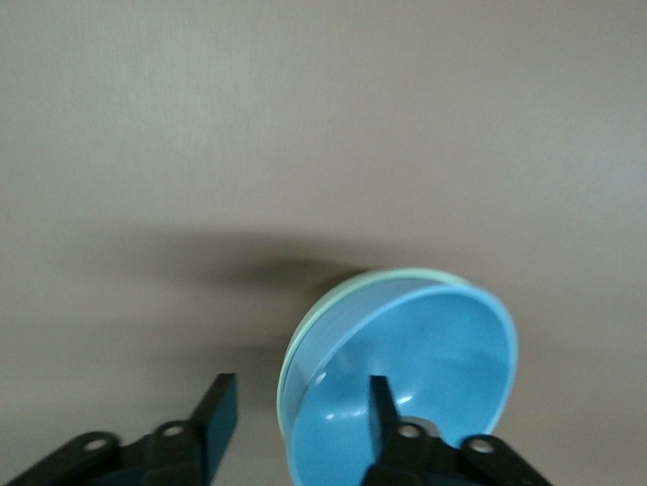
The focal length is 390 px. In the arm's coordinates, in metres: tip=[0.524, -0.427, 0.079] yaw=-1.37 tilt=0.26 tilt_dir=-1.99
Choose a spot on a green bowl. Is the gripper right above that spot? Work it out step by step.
Green bowl: pixel (316, 310)
Going straight down, the gripper lands at: (296, 375)
Offset right in the picture ~ 0.017 m
Offset up in the picture ~ 0.015 m
Picture right, in the arm's axes = (cos(yaw), sin(yaw)) = (cos(-1.37), sin(-1.37)) = (0.199, -0.980)
Picture up, in the arm's axes = (-sin(yaw), cos(yaw)) = (0.980, 0.199)
Move = offset right * picture right + offset up * picture up = 0.017 * (0.199, -0.980) + 0.015 * (0.980, 0.199) = (0.018, -0.014) m
Goal = tip + move = (0.524, -0.427) + (0.018, -0.014) = (0.542, -0.441) m
Distance to move = sqrt(0.018**2 + (-0.014)**2) = 0.023 m
Lined up (within 0.02 m)? 0.023 >= 0.02, so no
